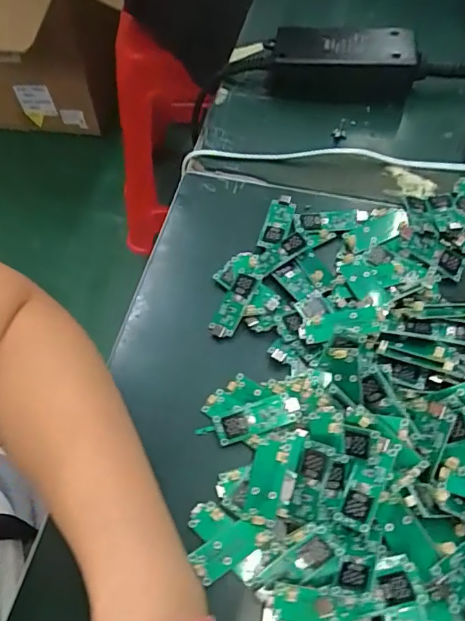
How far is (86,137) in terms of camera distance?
1524 millimetres

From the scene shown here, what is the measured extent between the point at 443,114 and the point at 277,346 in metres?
0.26

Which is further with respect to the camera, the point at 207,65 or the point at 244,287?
the point at 207,65

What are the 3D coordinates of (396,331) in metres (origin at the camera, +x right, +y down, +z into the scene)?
(0.099, 0.016, 0.296)

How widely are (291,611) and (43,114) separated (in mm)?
1576

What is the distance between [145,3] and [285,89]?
52.2 centimetres

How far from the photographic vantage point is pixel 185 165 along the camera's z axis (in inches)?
16.35

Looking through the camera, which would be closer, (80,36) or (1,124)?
(80,36)

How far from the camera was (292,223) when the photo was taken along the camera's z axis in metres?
0.37

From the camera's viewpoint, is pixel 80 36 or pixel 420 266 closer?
pixel 420 266

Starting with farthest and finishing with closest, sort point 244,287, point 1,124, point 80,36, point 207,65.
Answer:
point 1,124 > point 80,36 > point 207,65 > point 244,287

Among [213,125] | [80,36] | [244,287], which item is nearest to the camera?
[244,287]

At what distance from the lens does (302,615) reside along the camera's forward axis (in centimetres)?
21.7

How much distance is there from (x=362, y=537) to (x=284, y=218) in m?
0.23

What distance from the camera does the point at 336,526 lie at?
0.24 metres

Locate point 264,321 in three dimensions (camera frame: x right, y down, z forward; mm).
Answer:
(20, 10, 319)

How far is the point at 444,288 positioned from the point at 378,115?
167 millimetres

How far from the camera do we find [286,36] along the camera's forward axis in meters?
0.44

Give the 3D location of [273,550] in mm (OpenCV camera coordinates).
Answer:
(22, 130, 237)

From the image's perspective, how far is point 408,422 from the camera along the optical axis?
0.26 meters

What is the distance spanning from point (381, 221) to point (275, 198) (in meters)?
0.08

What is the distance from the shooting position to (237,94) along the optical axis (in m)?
0.46

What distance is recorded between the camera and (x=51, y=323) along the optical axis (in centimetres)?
26.6
